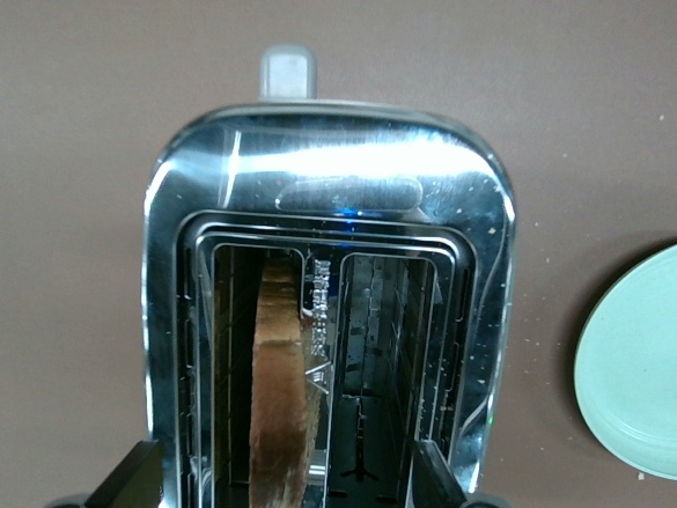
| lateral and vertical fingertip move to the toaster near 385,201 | right: 3.6 cm and up: 9.2 cm |
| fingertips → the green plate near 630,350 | 31.4 cm |
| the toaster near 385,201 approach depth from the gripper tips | 1.0 cm |
